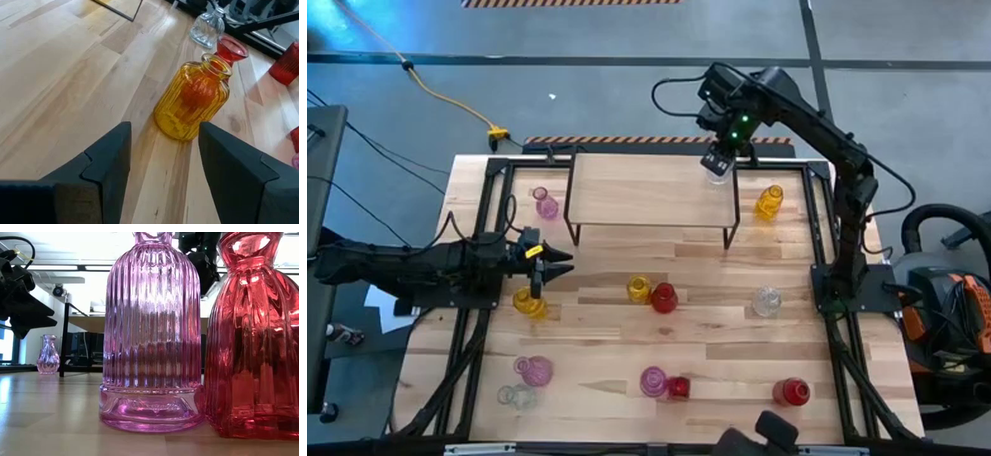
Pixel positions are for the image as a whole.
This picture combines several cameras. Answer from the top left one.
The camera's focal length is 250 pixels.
the amber vase at (x=192, y=99) horizontal offset from tool tip: 4 cm to the right
remaining fingertip advance to the red vase at (x=229, y=48): 19 cm
shift to point the fingers at the red vase at (x=229, y=48): 9 cm to the right, 0 cm up
the amber vase at (x=192, y=99) approach depth from fingertips: 14 cm
